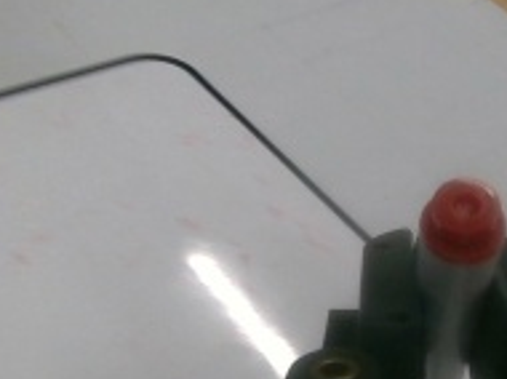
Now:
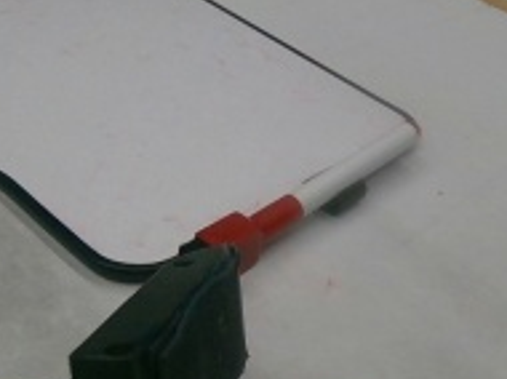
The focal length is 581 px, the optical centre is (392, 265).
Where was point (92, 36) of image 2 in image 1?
[64, 213]
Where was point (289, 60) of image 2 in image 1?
[340, 240]
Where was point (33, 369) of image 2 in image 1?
out of view
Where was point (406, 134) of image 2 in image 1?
out of view
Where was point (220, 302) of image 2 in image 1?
on the gripper
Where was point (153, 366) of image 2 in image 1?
on the gripper
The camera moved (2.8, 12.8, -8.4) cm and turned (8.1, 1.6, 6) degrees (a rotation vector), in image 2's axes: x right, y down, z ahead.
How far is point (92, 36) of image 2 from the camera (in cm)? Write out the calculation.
Match in image 1: (64, 213)
Lens distortion: small
Corrected for the turn = (64, 213) rotated by (-8.1, -1.6, -6) degrees = (42, 331)
Disparity in y = 331 − 36 = 295 px
Pixels from centre = 331 − 265 = 66 px
Depth = (focal length × move down − pixels from centre × move ahead) ÷ disparity = (581 × 12.8 − 66 × (-8.4)) ÷ 295 = (7436.8 − (-554.4)) ÷ 295 = 7991.2 ÷ 295 = 27.1 cm
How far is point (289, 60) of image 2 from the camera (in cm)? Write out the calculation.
Match in image 1: (340, 240)
Lens distortion: small
Corrected for the turn = (340, 240) rotated by (-8.1, -1.6, -6) degrees = (325, 329)
Disparity in y = 329 − 60 = 269 px
Pixels from centre = 329 − 265 = 64 px
Depth = (focal length × move down − pixels from centre × move ahead) ÷ disparity = (581 × 12.8 − 64 × (-8.4)) ÷ 269 = (7436.8 − (-537.6)) ÷ 269 = 7974.4 ÷ 269 = 29.6 cm
